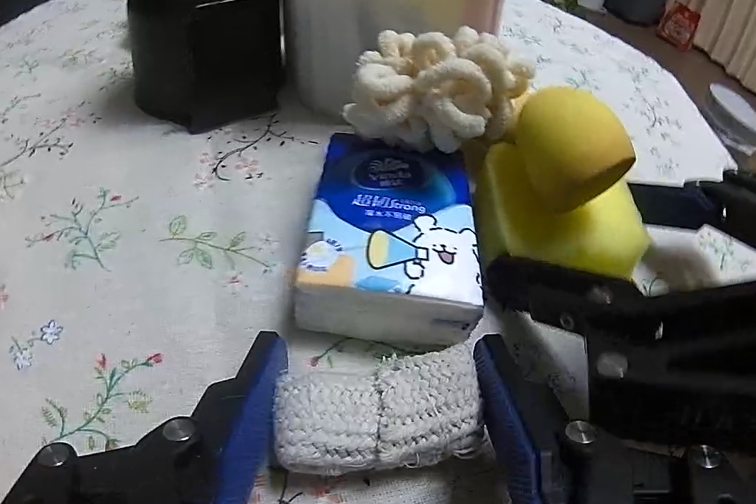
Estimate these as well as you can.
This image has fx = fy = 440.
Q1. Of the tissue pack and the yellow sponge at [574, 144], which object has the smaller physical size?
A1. yellow sponge

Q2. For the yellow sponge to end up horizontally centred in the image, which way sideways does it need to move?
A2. left

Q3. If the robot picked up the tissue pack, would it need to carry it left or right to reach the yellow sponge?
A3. right

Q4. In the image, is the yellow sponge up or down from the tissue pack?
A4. up

